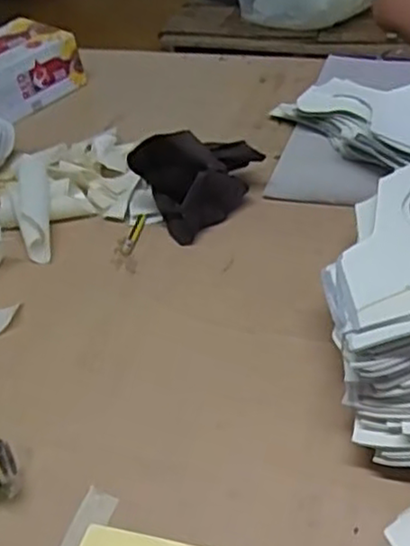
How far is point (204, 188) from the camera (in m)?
0.618
